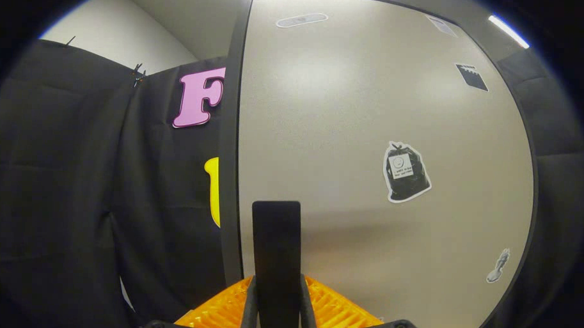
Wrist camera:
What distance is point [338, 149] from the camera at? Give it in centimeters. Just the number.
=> 15.3
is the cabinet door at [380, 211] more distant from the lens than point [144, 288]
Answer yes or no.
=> no
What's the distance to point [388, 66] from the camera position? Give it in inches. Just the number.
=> 6.4
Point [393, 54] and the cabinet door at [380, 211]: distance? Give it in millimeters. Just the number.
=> 175
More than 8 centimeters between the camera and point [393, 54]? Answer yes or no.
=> yes
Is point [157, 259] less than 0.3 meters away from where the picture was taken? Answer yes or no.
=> no
